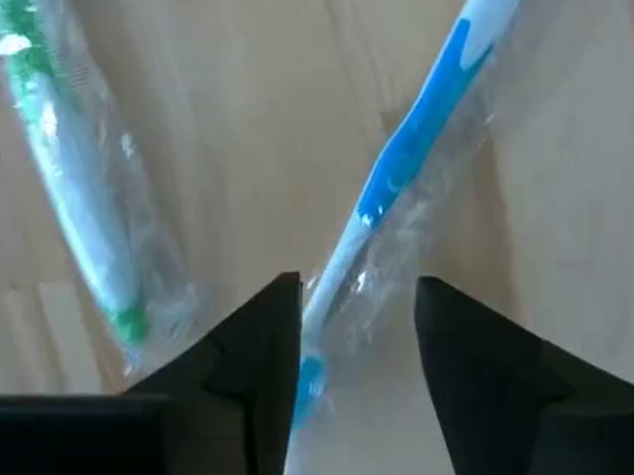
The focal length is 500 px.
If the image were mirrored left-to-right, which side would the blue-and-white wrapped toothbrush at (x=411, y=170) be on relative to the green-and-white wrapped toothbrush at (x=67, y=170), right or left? left
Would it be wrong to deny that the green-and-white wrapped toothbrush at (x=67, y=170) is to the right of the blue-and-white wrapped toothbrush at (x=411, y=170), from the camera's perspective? no
